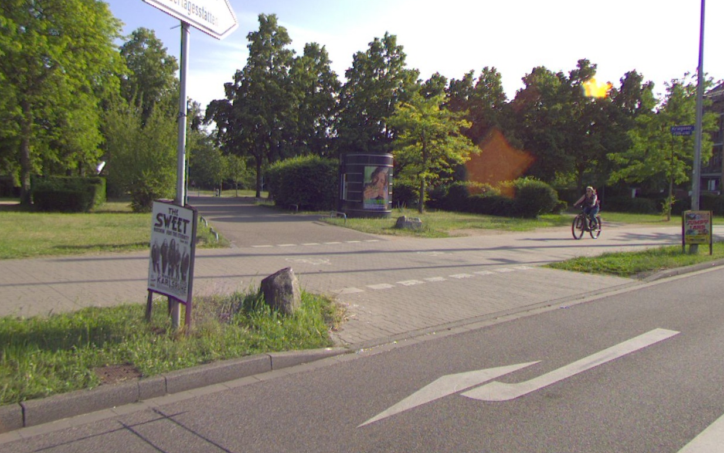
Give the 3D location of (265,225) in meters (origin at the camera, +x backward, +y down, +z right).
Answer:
(-18.84, -0.05, -3.18)

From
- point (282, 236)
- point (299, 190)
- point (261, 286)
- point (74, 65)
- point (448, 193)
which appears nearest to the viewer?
point (261, 286)

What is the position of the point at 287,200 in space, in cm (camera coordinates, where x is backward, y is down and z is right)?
(-2940, -124, -381)

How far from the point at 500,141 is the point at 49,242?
4352 cm

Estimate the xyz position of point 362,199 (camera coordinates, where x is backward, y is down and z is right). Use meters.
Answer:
(-24.08, -1.09, -0.04)

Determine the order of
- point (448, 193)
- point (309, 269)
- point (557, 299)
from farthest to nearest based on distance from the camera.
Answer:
point (448, 193)
point (309, 269)
point (557, 299)

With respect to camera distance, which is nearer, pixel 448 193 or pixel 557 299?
pixel 557 299

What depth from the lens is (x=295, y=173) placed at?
28.2 m

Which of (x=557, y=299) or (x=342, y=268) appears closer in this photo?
(x=557, y=299)

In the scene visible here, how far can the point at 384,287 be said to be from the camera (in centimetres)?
863

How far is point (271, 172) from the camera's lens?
110 feet

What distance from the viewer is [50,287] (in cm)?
687

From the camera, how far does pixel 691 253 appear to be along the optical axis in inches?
602

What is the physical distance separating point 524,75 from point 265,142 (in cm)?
2461

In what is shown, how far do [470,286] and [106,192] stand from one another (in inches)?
1266

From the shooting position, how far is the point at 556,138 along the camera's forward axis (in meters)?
50.1

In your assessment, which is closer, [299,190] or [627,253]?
[627,253]

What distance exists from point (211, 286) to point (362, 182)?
1674 centimetres

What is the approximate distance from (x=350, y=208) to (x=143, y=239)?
12957mm

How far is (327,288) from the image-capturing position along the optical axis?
8053 mm

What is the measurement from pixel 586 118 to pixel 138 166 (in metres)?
41.6

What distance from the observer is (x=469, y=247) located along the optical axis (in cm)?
1444

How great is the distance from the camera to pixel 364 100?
155 ft
